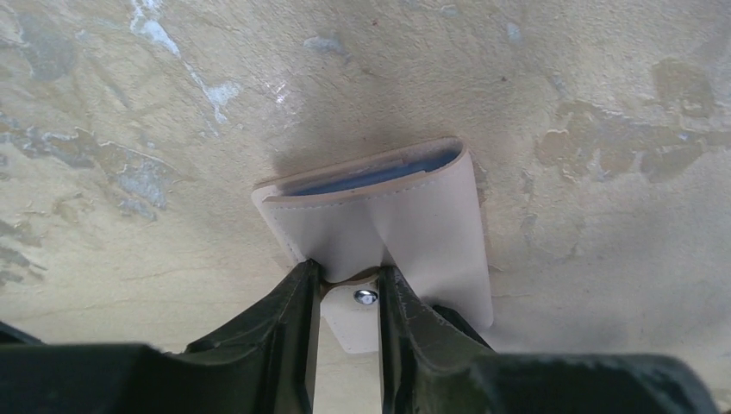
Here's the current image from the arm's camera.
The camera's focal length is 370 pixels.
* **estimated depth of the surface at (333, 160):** 13.2 cm.
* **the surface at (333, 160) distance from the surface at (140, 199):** 7.9 cm.
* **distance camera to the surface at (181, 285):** 18.3 cm.
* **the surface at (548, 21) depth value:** 10.1 cm.
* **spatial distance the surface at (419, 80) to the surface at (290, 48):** 3.9 cm.
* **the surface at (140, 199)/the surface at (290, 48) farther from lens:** The surface at (140, 199).
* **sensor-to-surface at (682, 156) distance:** 12.9 cm.
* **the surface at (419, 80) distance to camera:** 11.2 cm.
